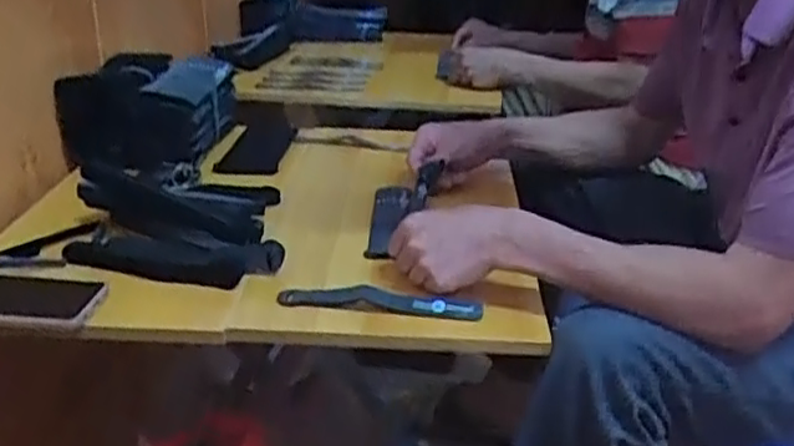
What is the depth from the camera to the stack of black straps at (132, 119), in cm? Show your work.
Edges: (55, 111), (233, 111)
Physical span across the line of sight ≈ 25.1 cm
Span in pixels = 233 - 55 = 178 px
Focal length ≈ 800 px
Depth = focal length × physical span / span in pixels = 800 × 25.1 / 178 = 112.8 cm
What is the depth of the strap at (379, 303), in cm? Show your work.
Edges: (281, 292), (483, 308)
Physical span across the line of sight ≈ 19.5 cm
Span in pixels = √((483 - 281)² + (308 - 292)²) = 203 px
Depth = focal length × physical span / span in pixels = 800 × 19.5 / 203 = 76.8 cm
